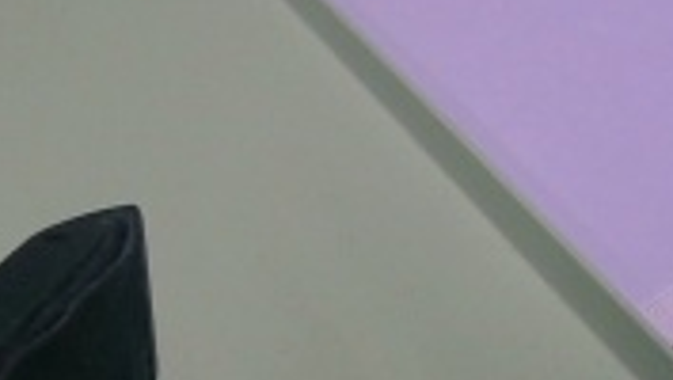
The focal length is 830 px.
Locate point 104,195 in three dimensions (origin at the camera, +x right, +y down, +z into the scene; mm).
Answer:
(-74, 2, 275)

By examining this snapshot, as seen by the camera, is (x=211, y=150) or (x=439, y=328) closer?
(x=439, y=328)

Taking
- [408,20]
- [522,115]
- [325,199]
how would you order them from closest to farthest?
[325,199], [522,115], [408,20]

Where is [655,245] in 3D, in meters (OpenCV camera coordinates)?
(0.102, 0.018, 0.255)

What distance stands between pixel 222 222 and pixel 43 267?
18.6 centimetres

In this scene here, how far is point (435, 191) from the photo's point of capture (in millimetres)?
270

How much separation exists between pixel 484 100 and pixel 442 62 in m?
0.03

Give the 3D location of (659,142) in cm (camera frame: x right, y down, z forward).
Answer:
(11.5, -1.7, 28.5)

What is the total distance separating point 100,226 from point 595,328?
0.18m

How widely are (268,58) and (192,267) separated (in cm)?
9.8

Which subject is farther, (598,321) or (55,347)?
(598,321)

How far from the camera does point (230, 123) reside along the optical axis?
0.30 meters

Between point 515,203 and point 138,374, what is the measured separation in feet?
0.60

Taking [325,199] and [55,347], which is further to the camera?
[325,199]

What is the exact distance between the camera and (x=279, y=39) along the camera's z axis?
1.069ft

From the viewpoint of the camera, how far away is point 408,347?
23.3cm

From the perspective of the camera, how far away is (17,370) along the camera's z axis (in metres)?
0.07

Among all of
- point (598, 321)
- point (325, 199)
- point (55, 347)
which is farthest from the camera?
point (325, 199)

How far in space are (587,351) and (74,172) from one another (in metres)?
0.17

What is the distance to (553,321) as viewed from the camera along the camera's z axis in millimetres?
237

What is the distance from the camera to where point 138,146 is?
290 mm

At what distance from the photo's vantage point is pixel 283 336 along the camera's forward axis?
0.779ft

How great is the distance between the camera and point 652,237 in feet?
0.84
